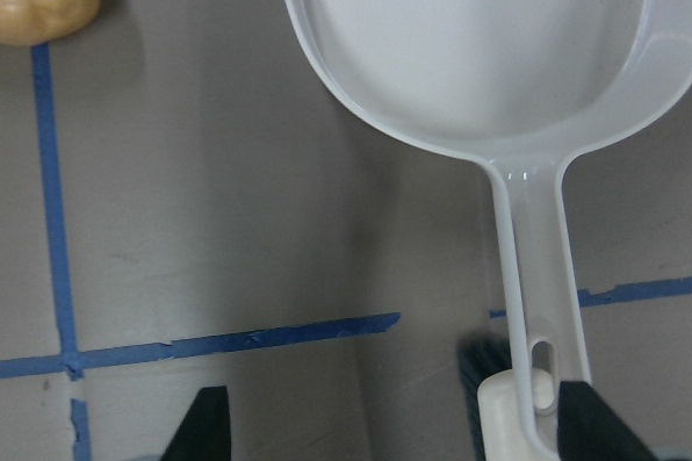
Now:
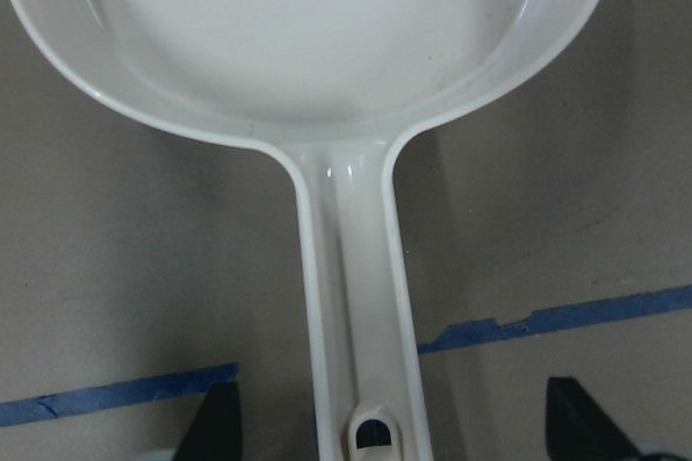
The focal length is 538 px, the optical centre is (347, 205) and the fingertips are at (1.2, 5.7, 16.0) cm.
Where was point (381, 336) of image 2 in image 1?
[548, 289]
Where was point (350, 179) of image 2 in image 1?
[529, 184]
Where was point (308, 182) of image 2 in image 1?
[504, 185]
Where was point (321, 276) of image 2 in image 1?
[513, 248]
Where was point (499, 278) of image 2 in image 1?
[593, 259]
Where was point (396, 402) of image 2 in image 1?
[554, 333]
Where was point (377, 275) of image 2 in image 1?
[548, 250]
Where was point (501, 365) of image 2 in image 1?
[590, 323]
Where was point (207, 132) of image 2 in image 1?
[428, 144]
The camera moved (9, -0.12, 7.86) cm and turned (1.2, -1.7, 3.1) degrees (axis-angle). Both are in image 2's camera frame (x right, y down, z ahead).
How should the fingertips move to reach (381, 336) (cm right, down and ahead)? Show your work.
Same point in image 1: (548, 289)
Lens distortion: small
Without the rotation = (548, 289) rotated by (-1.2, 1.7, -3.1) degrees = (572, 290)
Shift in x = 572 - 381 = 191 px
Pixels from centre = 572 - 347 = 225 px
Depth = (focal length · move right - pixels from centre · move ahead) / shift = (538 · 9 - 225 · 7.86) / 191 = (4842 - 1768.5) / 191 = 3073.5 / 191 = 16.1 cm
Right of the camera = (x - centre x) · depth / focal length = (381 - 347) · 16.1 / 538 = 1.0 cm
Down from the camera = (y - centre y) · depth / focal length = (336 - 205) · 16.1 / 538 = 3.9 cm
From the fingertips = (right, down, depth) - fingertips = (1.0, 3.9, 16.1) - (1.2, 5.7, 16.0) = (-0.2, -1.8, 0.1) cm
Would closing now pinch that exact spot? no
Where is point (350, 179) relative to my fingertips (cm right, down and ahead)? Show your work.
Same point in image 1: (529, 184)
Lens distortion: small
Without the rotation = (529, 184) rotated by (-1.2, 1.7, -3.1) degrees = (546, 185)
Shift in x = 546 - 350 = 196 px
Pixels from centre = 546 - 347 = 199 px
Depth = (focal length · move right - pixels from centre · move ahead) / shift = (538 · 9 - 199 · 7.86) / 196 = (4842 - 1564.14) / 196 = 3277.86 / 196 = 16.7 cm
Right of the camera = (x - centre x) · depth / focal length = (350 - 347) · 16.7 / 538 = 0.1 cm
Down from the camera = (y - centre y) · depth / focal length = (179 - 205) · 16.7 / 538 = -0.8 cm
From the fingertips = (right, down, depth) - fingertips = (0.1, -0.8, 16.7) - (1.2, 5.7, 16.0) = (-1.1, -6.5, 0.7) cm
Would closing now pinch that exact spot? no
